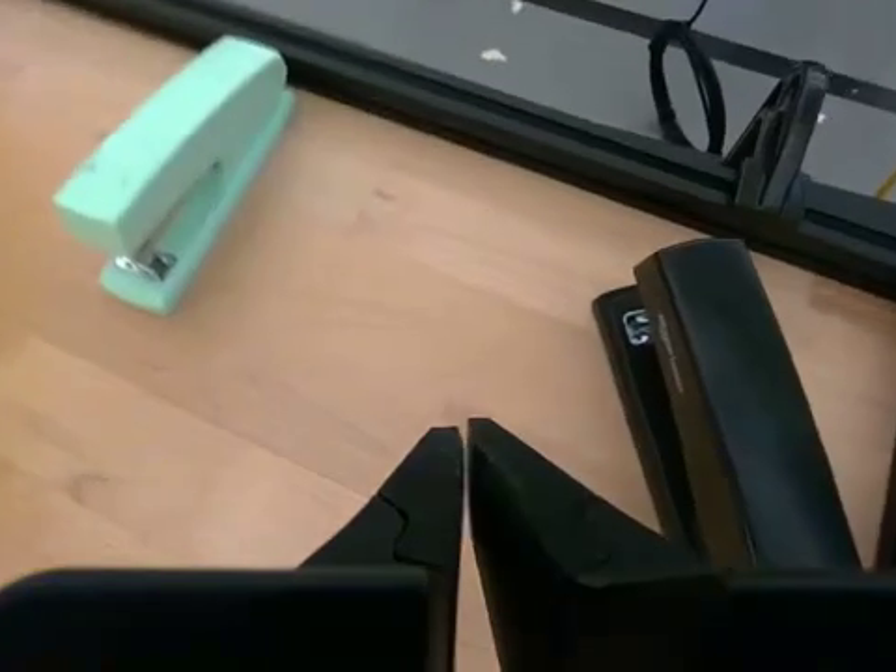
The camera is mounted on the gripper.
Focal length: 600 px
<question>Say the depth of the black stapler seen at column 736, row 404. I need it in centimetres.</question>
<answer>17.6 cm</answer>
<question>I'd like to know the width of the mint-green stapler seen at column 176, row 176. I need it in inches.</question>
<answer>2.2 in</answer>
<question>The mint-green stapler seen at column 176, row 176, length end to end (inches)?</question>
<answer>4.5 in</answer>
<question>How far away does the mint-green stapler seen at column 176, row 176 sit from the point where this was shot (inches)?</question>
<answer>8.7 in</answer>
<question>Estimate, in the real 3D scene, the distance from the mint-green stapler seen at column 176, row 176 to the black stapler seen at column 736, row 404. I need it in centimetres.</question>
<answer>20.2 cm</answer>
